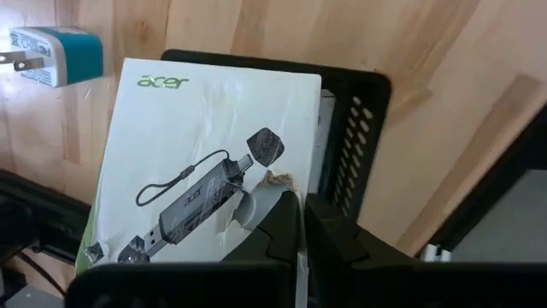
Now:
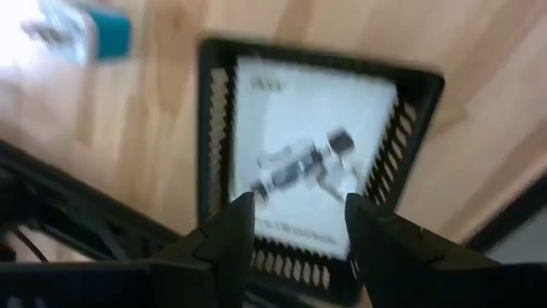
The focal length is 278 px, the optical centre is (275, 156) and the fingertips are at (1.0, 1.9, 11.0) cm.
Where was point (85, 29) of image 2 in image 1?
[54, 54]
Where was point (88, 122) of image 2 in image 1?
[74, 141]
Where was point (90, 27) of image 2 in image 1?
[58, 51]
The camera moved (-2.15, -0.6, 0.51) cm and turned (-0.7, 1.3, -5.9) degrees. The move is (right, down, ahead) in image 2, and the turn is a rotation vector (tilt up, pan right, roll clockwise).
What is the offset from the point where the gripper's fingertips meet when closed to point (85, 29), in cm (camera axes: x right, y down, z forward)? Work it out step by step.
Same point in image 1: (54, 54)
Lens distortion: small
With the camera's turn undone = (54, 54) rotated by (0.7, -1.3, 5.9) degrees = (55, 25)
Disparity in x = 55 - 85 = -30 px
Pixels from centre = 55 - 275 = -220 px
Depth = (focal length × move right - pixels from centre × move ahead) / disparity = (278 × (-2.15) - (-220) × 0.51) / (-30) = (-597.7 - (-112.2)) / (-30) = -485.5 / (-30) = 16.2 cm
Right of the camera ≈ -11.3 cm
Down from the camera ≈ -7.5 cm
From the fingertips = (right, down, depth) - fingertips = (-11.3, -7.5, 16.2) - (1.0, 1.9, 11.0) = (-12.3, -9.4, 5.2) cm
Between the fingers? no
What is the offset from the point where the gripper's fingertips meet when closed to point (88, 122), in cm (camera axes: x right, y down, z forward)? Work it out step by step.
Same point in image 1: (74, 141)
Lens distortion: small
With the camera's turn undone = (74, 141) rotated by (0.7, -1.3, 5.9) degrees = (67, 116)
Disparity in x = 67 - 88 = -21 px
Pixels from centre = 67 - 275 = -208 px
Depth = (focal length × move right - pixels from centre × move ahead) / disparity = (278 × (-2.15) - (-208) × 0.51) / (-21) = (-597.7 - (-106.08)) / (-21) = -491.62 / (-21) = 23.4 cm
Right of the camera ≈ -16.0 cm
Down from the camera ≈ -2.9 cm
From the fingertips = (right, down, depth) - fingertips = (-16.0, -2.9, 23.4) - (1.0, 1.9, 11.0) = (-17.0, -4.8, 12.4) cm
Between the fingers? no
